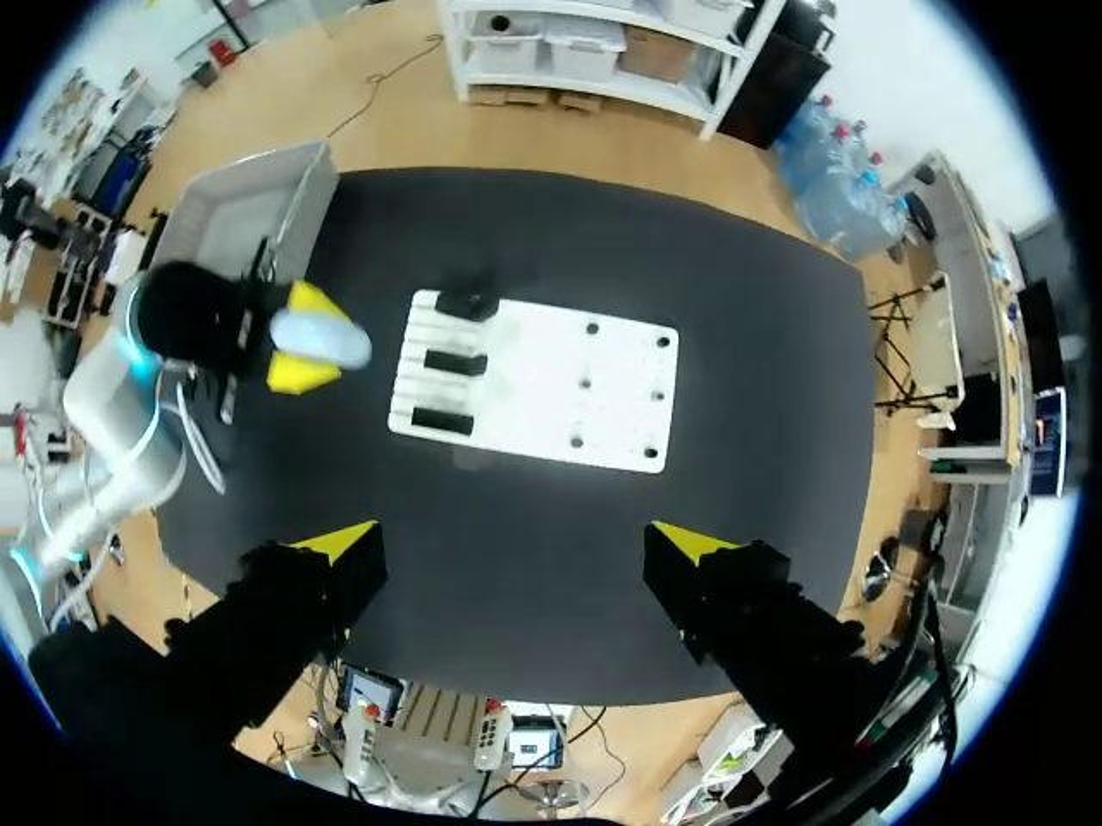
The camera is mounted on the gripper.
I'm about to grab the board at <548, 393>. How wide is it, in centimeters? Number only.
16
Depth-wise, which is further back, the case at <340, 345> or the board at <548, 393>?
board
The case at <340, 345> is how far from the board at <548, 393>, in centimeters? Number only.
23
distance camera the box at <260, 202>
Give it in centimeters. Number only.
40
